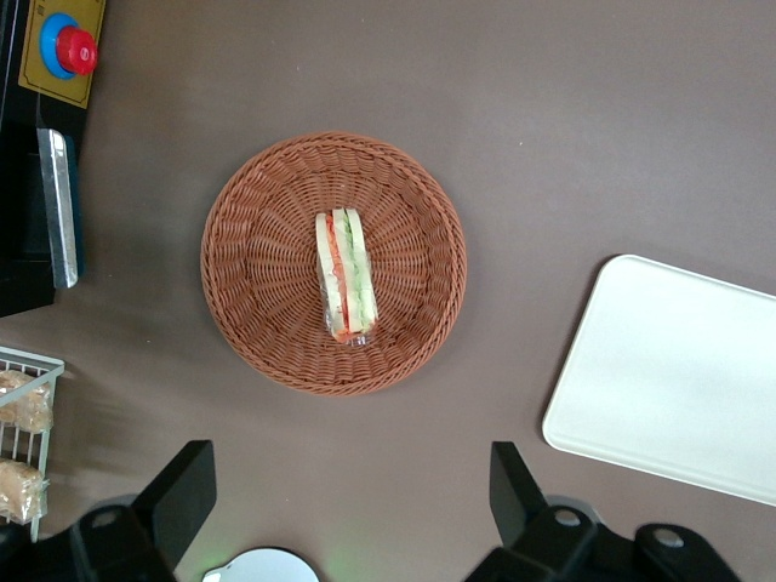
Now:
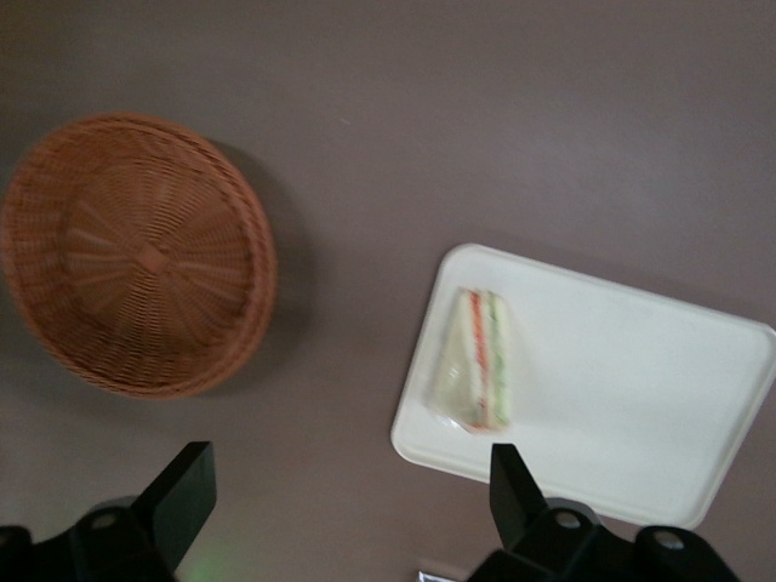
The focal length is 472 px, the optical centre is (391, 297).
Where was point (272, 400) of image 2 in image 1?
[432, 396]
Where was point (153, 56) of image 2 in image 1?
[349, 80]
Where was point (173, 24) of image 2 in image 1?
[371, 52]
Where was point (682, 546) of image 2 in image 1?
on the gripper
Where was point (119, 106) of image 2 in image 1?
[312, 124]
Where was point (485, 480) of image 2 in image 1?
[622, 465]
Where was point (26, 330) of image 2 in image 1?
[197, 333]
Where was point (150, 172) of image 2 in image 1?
[340, 185]
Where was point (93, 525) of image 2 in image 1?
on the gripper
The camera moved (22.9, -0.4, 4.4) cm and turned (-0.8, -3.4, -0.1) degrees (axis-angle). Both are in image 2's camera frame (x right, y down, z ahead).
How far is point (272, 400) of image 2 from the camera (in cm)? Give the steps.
Same point in image 1: (432, 396)
Lens distortion: small
Without the rotation = (432, 396) rotated by (0.8, 3.4, 0.1) degrees = (460, 390)
Parallax in x = 460 - 272 = 188 px
Pixels from centre = 460 - 391 = 69 px
Depth = (focal length * move right - pixels from centre * move ahead) / parallax = (472 * 22.9 - 69 * 4.4) / 188 = (10808.8 - 303.6) / 188 = 10505.2 / 188 = 55.9 cm
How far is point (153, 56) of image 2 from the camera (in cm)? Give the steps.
Same point in image 1: (349, 80)
Lens distortion: small
Without the rotation = (349, 80) rotated by (0.8, 3.4, 0.1) degrees = (377, 73)
Parallax in x = 377 - 153 = 224 px
Pixels from centre = 377 - 391 = -14 px
Depth = (focal length * move right - pixels from centre * move ahead) / parallax = (472 * 22.9 - (-14) * 4.4) / 224 = (10808.8 - (-61.6)) / 224 = 10870.4 / 224 = 48.5 cm
